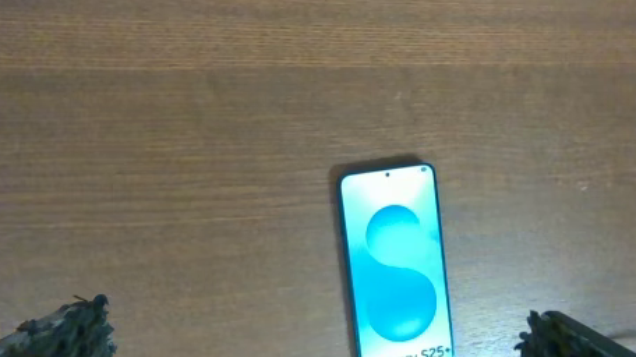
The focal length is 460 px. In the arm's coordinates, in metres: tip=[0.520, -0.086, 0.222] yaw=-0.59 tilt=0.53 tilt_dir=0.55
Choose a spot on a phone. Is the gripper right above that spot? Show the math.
Phone: pixel (388, 198)
Spot straight below the gripper: (246, 225)
Offset right in the image ≈ 0.100 m
Offset up in the image ≈ 0.019 m
Image right, in the arm's axes = (cos(yaw), sin(yaw)) = (cos(-0.59), sin(-0.59)) = (0.831, -0.556)
Image up, in the arm's axes = (-sin(yaw), cos(yaw)) = (0.556, 0.831)
Move = offset right × image right + offset up × image up = 0.100 × (0.831, -0.556) + 0.019 × (0.556, 0.831) = (0.094, -0.040) m
Target = tip + move = (0.520, -0.086) + (0.094, -0.040) = (0.614, -0.126) m
Length of the move = √(0.094² + (-0.040)²) = 0.102 m
Lined up (within 0.02 m)? 0.102 ≥ 0.02, so no
